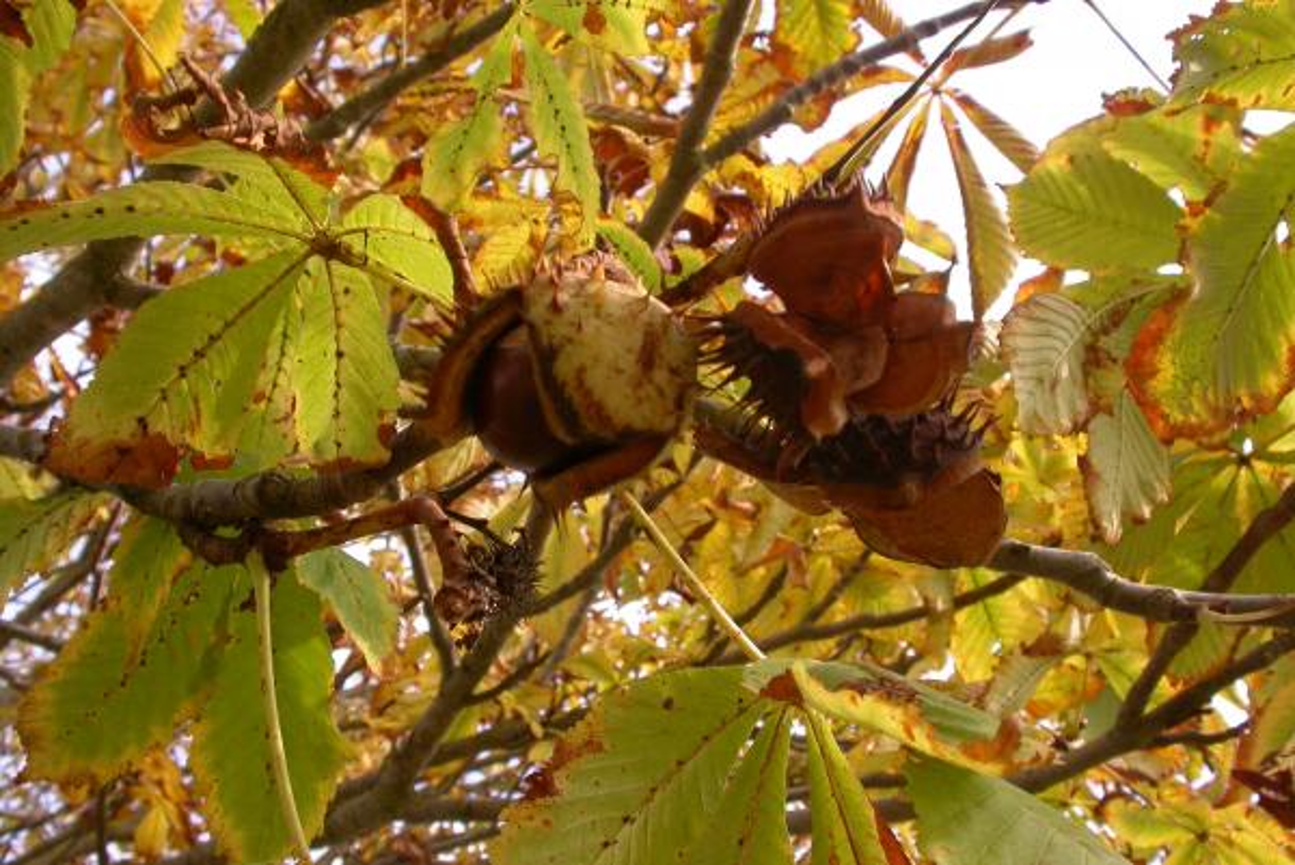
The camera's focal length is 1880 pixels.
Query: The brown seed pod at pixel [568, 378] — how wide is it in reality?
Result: Around 0.060 metres across.
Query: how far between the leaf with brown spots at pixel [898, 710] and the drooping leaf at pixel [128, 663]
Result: It comes to 0.222 metres.
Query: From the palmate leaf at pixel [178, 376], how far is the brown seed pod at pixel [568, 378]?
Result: Estimated: 0.119 metres.
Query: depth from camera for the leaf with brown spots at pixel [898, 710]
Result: That's 0.423 metres.
